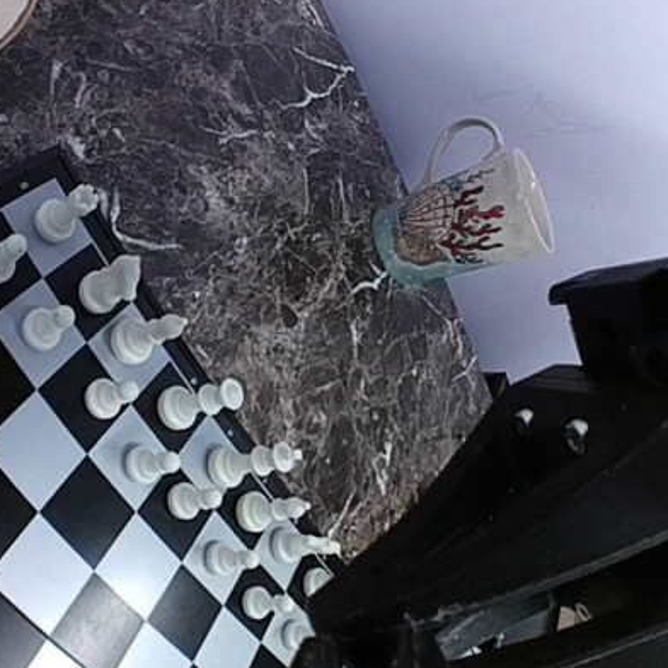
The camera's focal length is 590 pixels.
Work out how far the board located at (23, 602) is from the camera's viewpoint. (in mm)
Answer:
The camera is 165 mm from the board located at (23, 602).
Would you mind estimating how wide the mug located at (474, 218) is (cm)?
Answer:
About 14.9 cm across.
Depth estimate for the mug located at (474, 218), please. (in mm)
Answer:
It's roughly 448 mm from the lens.
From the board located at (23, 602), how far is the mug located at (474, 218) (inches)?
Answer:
Around 15.7 in, point to point.
